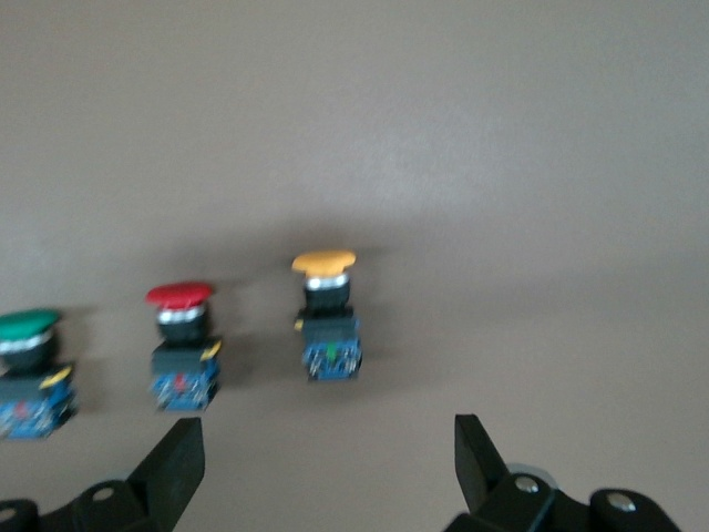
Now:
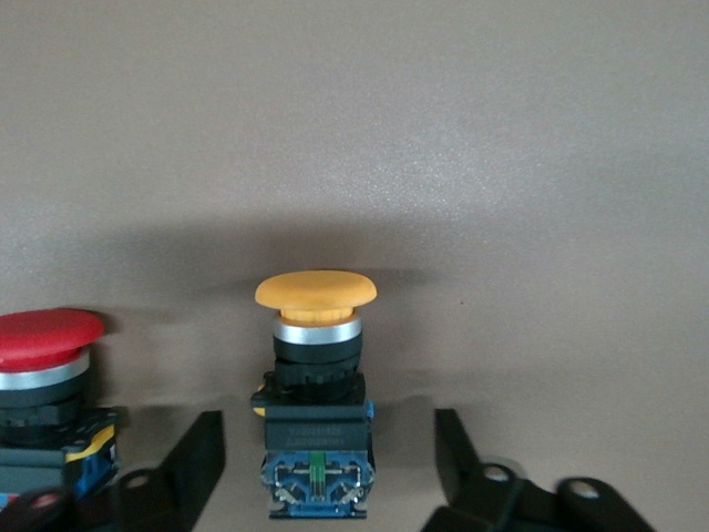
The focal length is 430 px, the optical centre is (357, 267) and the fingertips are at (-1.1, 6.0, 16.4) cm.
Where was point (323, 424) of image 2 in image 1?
[332, 328]
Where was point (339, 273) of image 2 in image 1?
[335, 250]
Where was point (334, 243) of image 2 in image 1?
[332, 234]
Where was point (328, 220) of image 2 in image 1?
[329, 221]
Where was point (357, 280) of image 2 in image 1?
[344, 253]
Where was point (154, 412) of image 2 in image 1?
[238, 338]
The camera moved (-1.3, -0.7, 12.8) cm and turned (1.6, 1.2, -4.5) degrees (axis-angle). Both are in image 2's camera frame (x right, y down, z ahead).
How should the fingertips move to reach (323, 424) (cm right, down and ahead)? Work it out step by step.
Same point in image 1: (332, 328)
Lens distortion: small
Without the rotation = (332, 328) rotated by (-1.6, -1.2, 4.5) degrees = (318, 338)
Disparity in y = 338 - 424 = -86 px
Pixels from centre = 338 - 267 = 71 px
Depth = (focal length · move down - pixels from centre · move ahead) / disparity = (430 · (-0.7) - 71 · 12.8) / (-86) = (-301 - 908.8) / (-86) = -1209.8 / (-86) = 14.1 cm
Right of the camera = (x - centre x) · depth / focal length = (323 - 357) · 14.1 / 430 = -1.1 cm
Down from the camera = (y - centre y) · depth / focal length = (424 - 267) · 14.1 / 430 = 5.1 cm
Offset = (right, down, depth) - fingertips = (-1.1, 5.1, 14.1) - (-1.1, 6.0, 16.4) = (0.0, -0.9, -2.3) cm
Between the fingers? maybe
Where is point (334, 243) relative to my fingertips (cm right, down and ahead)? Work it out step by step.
Same point in image 1: (332, 234)
Lens distortion: small, but the point shifts too little to triangulate reliably
Depth ≈ 15.8 cm
Right of the camera = (x - centre x) · depth / focal length = (334 - 357) · 15.8 / 430 = -0.8 cm
Down from the camera = (y - centre y) · depth / focal length = (243 - 267) · 15.8 / 430 = -0.9 cm
Offset = (right, down, depth) - fingertips = (-0.8, -0.9, 15.8) - (-1.1, 6.0, 16.4) = (0.3, -6.9, -0.6) cm
Between the fingers? no
